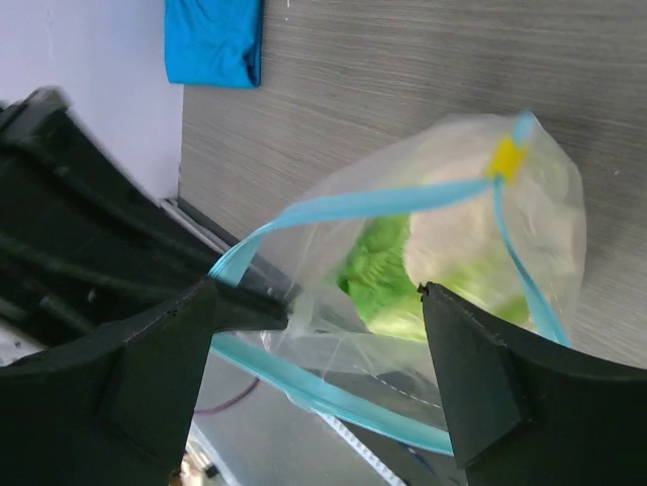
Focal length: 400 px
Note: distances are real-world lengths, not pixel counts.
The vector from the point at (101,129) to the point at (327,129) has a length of 16.6 inches.
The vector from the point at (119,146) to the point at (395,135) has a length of 20.3 inches.
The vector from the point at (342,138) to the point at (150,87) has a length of 16.2 inches.
